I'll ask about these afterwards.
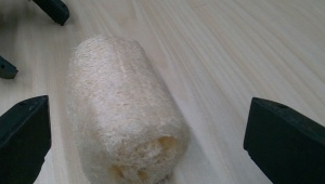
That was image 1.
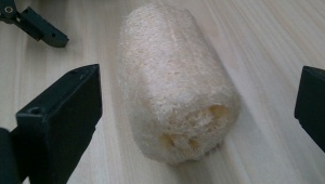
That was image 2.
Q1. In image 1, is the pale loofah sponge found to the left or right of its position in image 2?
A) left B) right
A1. A

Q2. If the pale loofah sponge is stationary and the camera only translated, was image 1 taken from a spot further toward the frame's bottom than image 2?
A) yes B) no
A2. B

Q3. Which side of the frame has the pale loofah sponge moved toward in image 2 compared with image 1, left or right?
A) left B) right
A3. B

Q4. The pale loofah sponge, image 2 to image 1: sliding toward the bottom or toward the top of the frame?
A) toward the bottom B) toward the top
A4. A

